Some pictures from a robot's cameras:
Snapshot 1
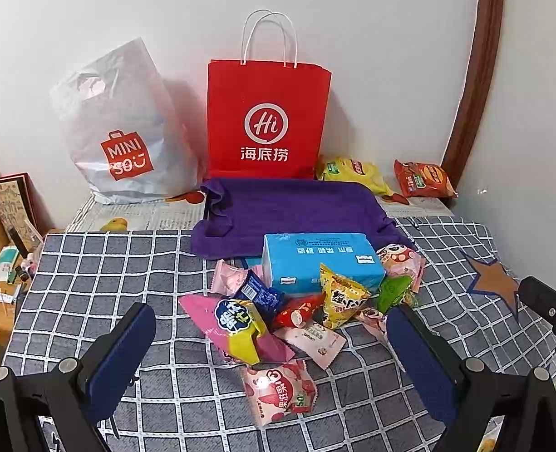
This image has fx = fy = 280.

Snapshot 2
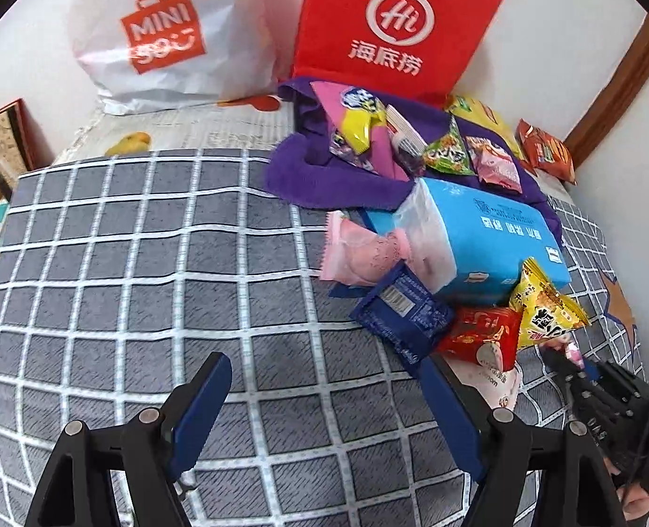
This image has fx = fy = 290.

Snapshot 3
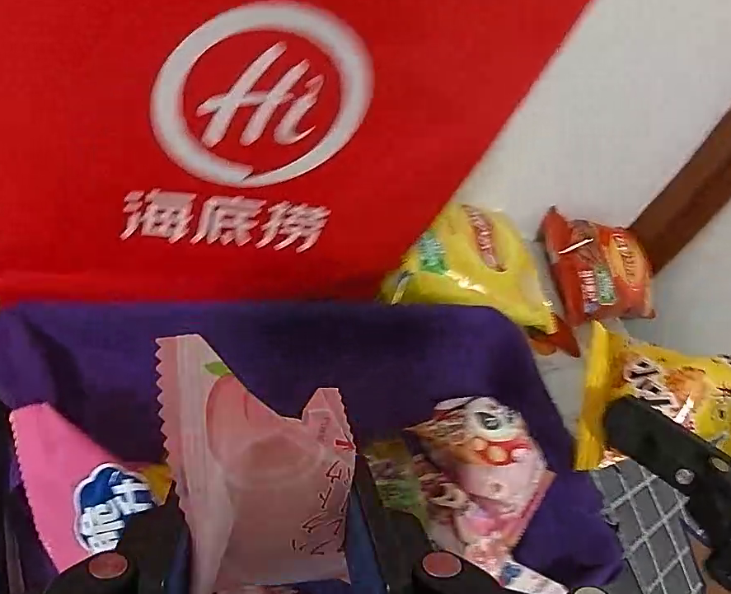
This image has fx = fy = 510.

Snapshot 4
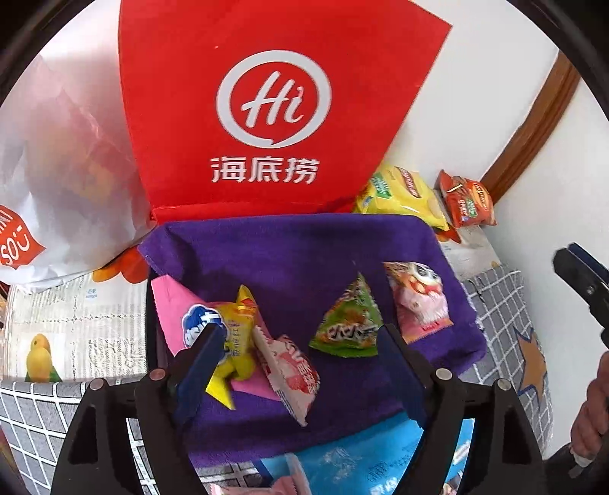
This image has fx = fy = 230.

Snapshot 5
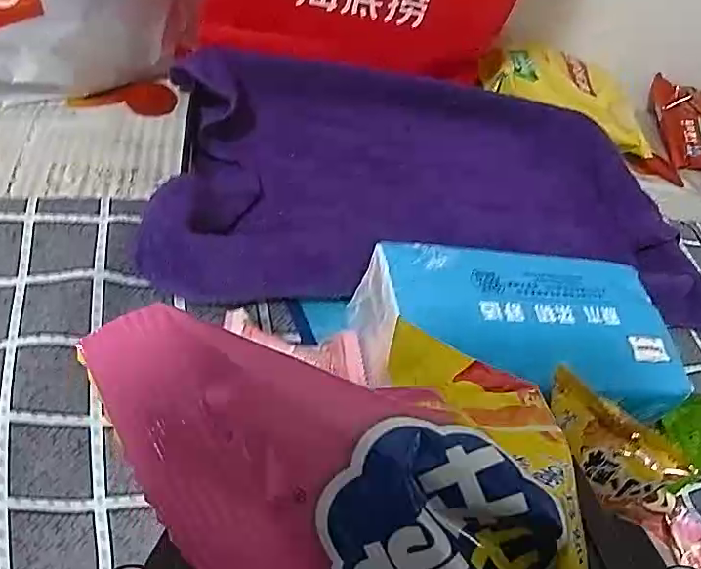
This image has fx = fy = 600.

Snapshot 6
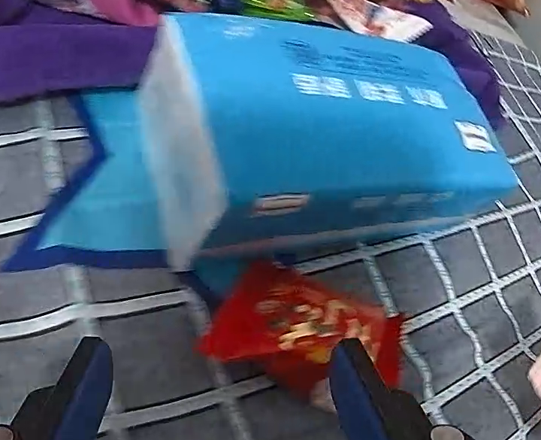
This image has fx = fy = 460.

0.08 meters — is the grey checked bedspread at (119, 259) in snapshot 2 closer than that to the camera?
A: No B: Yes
A
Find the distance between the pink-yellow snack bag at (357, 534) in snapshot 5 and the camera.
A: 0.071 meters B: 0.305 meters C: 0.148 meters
A
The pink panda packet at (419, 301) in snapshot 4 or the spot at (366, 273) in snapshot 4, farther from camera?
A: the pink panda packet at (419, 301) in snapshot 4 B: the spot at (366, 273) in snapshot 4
B
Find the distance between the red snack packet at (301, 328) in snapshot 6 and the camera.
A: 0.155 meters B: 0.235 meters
A
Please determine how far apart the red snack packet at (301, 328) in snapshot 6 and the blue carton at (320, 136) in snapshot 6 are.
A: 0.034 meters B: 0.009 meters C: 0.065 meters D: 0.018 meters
C
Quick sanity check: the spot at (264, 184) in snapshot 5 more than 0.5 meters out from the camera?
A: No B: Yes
A
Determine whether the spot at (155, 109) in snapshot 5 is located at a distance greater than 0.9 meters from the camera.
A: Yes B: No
B
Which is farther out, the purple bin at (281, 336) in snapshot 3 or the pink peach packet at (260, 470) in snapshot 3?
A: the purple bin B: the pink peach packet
A
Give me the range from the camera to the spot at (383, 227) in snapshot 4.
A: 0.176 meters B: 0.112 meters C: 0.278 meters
C
